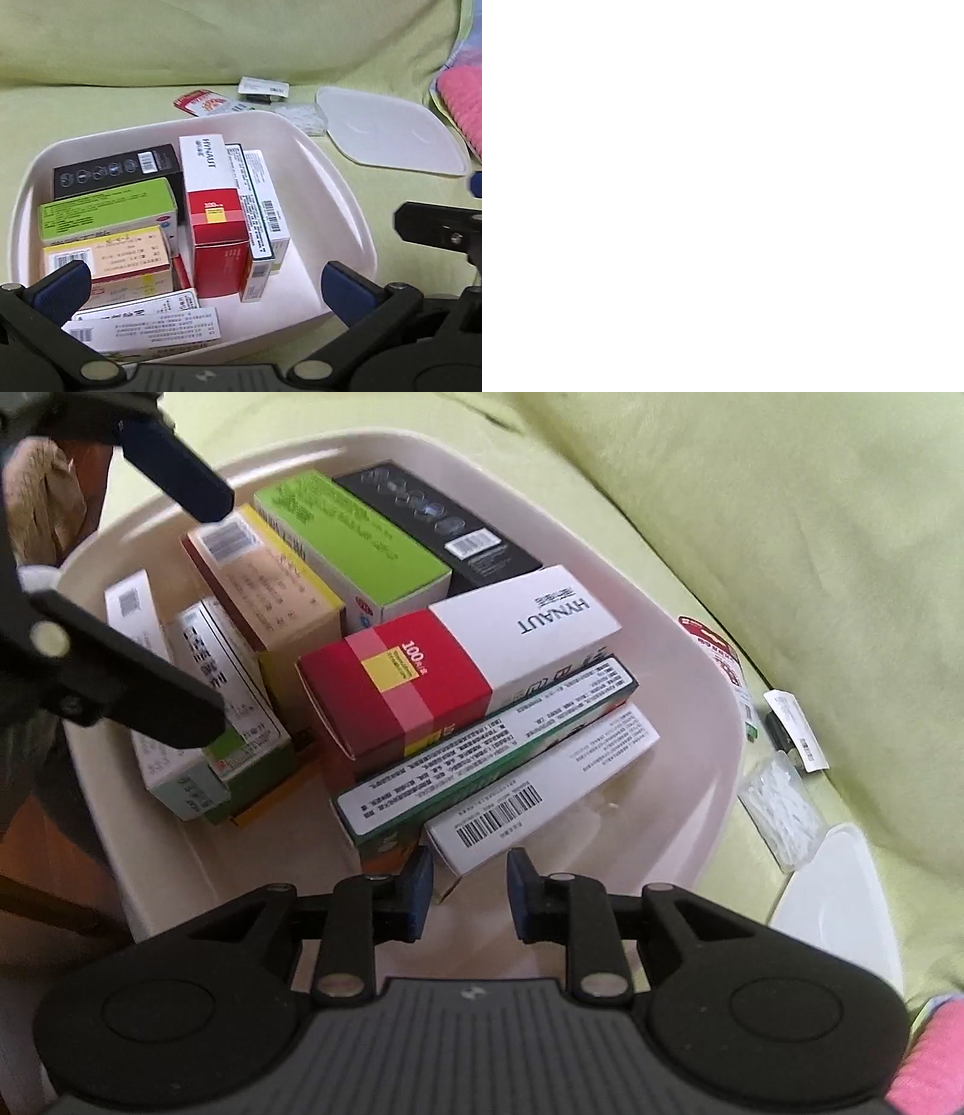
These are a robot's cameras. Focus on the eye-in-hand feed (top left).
the depth at the red-and-white packet at (205, 104) (cm)?
57.1 cm
Find the depth of the white bin at (348, 213). (Unit: cm)
30.9 cm
Checking: how far is the small white sachet at (263, 89) from the green box at (110, 215) (cm)?
37.5 cm
How far away does the spot at pixel (191, 96) sit from the point where this was shot (cm)?
58.3 cm
How far apart, point to point, are the red-and-white packet at (205, 104) and the red-and-white box at (215, 213) (cm)?
32.1 cm
